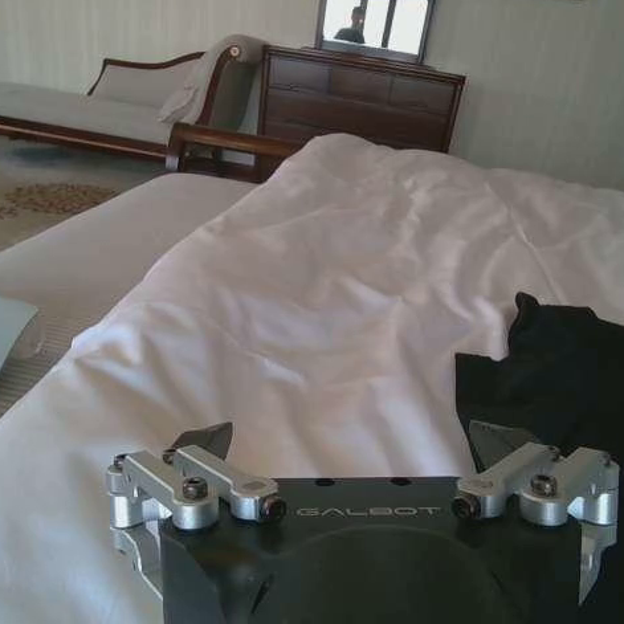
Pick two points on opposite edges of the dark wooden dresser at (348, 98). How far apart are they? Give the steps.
Physical span ≈ 112.2 cm
Opposite edges: (262, 91), (458, 108)
Span in the image = √((458 − 262)² + (108 − 91)²) = 197 px
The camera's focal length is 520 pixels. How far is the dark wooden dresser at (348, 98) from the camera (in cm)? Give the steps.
Depth = focal length × physical span / span in the image = 520 × 112.2 / 197 = 296.2 cm
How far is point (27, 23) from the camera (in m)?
3.448
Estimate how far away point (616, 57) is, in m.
3.128
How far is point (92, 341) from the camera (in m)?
0.411
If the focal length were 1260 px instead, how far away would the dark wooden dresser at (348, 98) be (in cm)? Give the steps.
Depth = focal length × physical span / span in the image = 1260 × 112.2 / 197 = 717.6 cm
